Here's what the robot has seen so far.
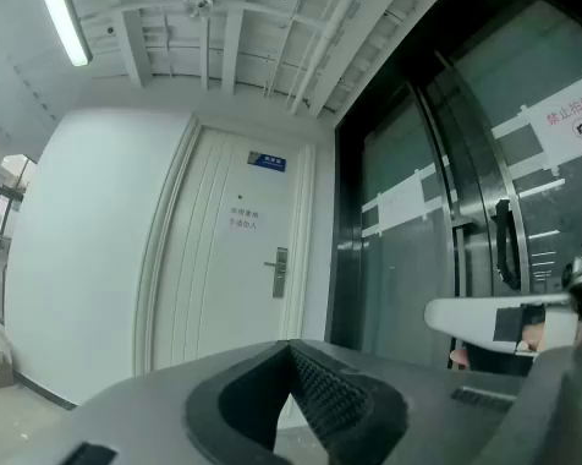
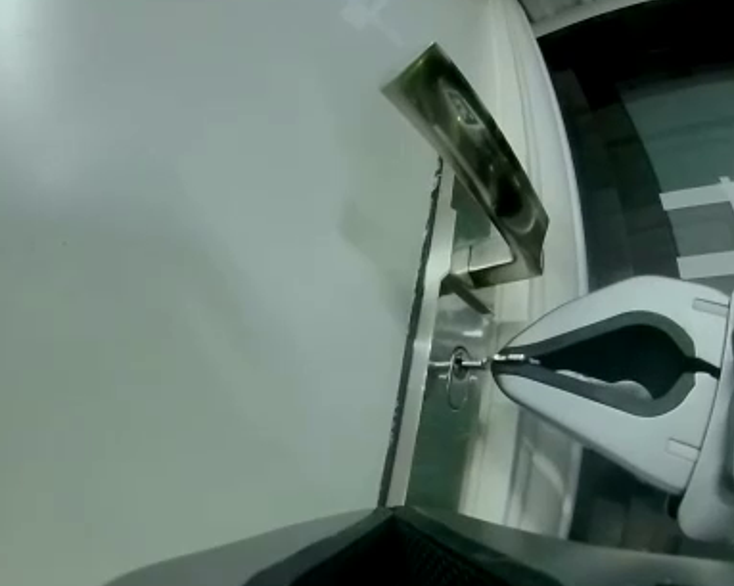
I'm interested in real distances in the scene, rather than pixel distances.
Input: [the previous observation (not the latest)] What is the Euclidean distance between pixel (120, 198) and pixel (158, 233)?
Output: 40.9 cm
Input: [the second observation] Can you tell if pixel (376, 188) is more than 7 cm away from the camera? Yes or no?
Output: Yes
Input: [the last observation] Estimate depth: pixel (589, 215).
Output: 49.5 cm
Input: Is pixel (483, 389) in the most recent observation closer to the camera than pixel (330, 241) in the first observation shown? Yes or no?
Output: Yes
